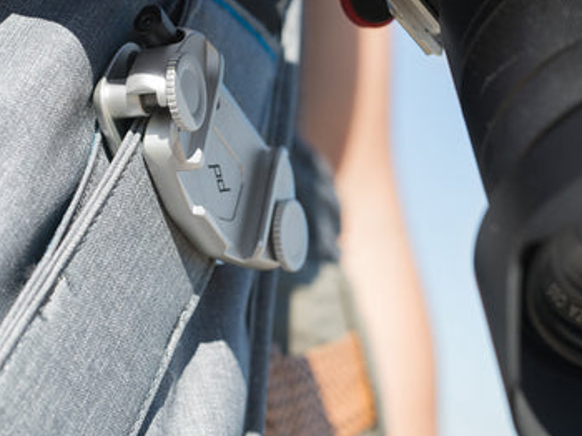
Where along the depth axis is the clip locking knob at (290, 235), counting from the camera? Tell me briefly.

Close to 16 inches.

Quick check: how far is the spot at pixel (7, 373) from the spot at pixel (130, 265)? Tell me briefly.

Estimated: 2 inches.

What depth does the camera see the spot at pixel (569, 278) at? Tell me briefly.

Depth: 13 inches.

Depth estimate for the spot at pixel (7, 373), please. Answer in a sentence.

It's 13 inches away.

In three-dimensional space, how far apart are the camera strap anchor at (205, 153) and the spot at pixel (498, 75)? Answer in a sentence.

The distance is about 4 inches.

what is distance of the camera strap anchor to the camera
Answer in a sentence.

It's about 15 inches away.

